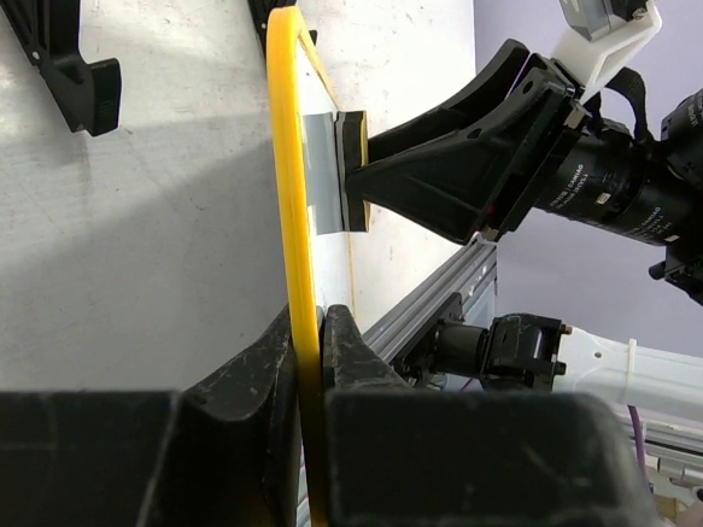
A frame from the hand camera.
Which is further into the scene, point 216,69 or point 602,305? Tell me briefly.
Farther: point 602,305

Say how far point 432,364 is from point 602,305. Tell me briefly.
That's roughly 36.7 cm.

Point 17,238 nearer to the lens than point 628,499? (yes/no)
no

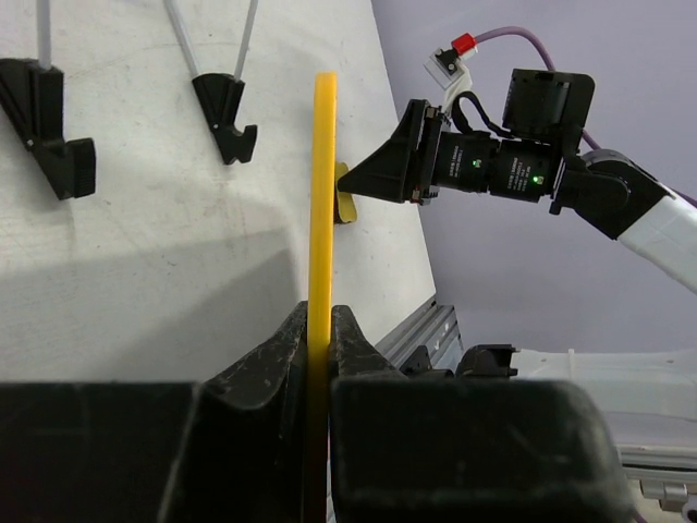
Which is further into the scene, point 85,81 or point 227,354? Tell me briefly.
Farther: point 227,354

Say how far point 99,245 is from point 672,80. Tell me briefly.
That's roughly 76.7 cm.

Point 540,345 nearer to the lens than point 672,80? (yes/no)
no

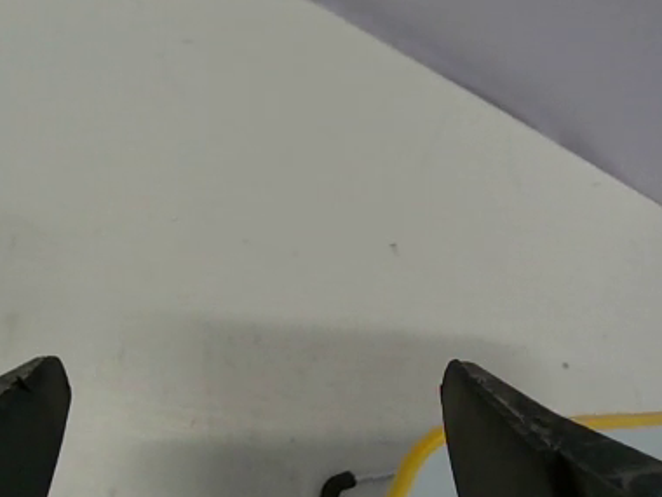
Which is further into the scene, point 492,292 or point 269,457? Tell me briefly.
Farther: point 492,292

Say how far point 492,292 is from point 173,424. Tell me briefly.
That's roughly 29.9 cm.

Point 222,54 nearer to the lens than point 173,424? (yes/no)
no

